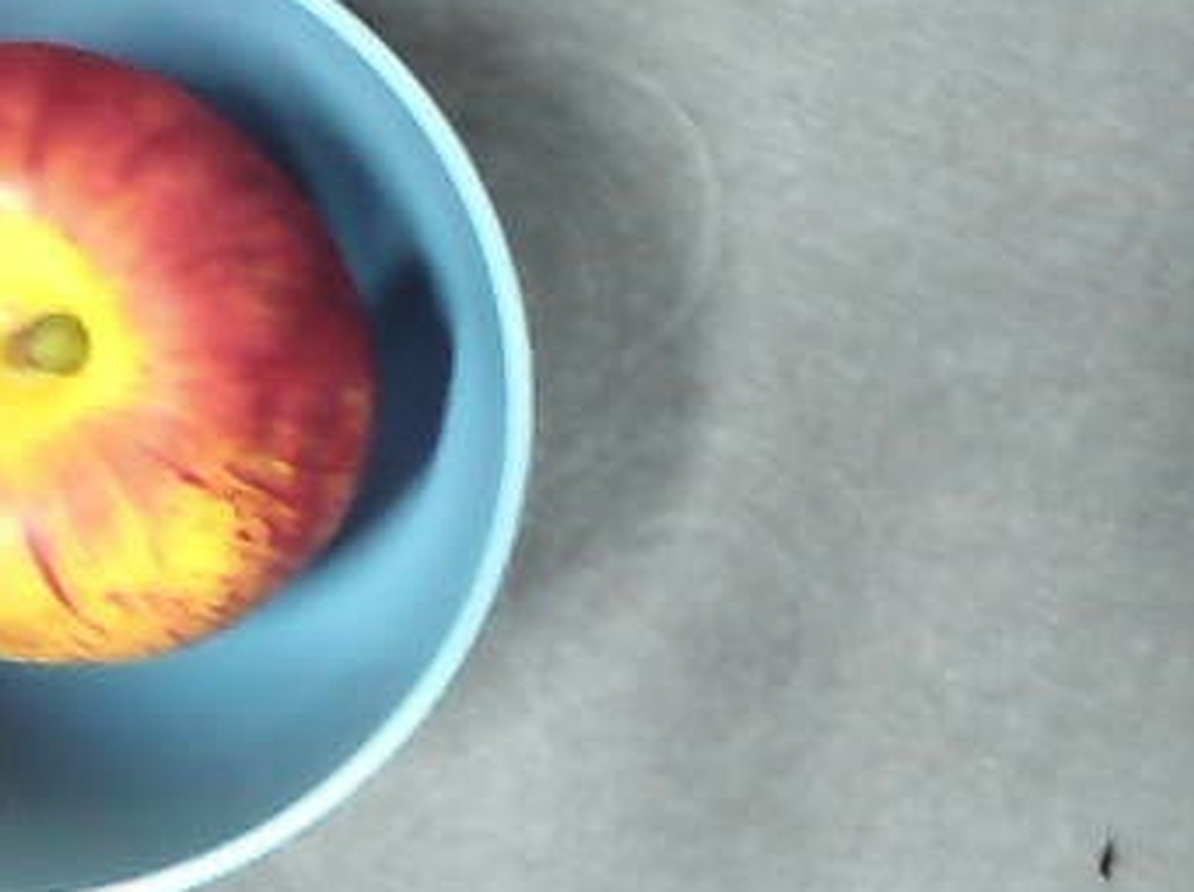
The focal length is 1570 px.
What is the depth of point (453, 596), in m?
0.193
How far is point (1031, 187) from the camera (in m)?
0.247
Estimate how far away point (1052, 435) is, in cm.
24.6
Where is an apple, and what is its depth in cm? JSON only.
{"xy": [54, 376], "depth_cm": 17.7}
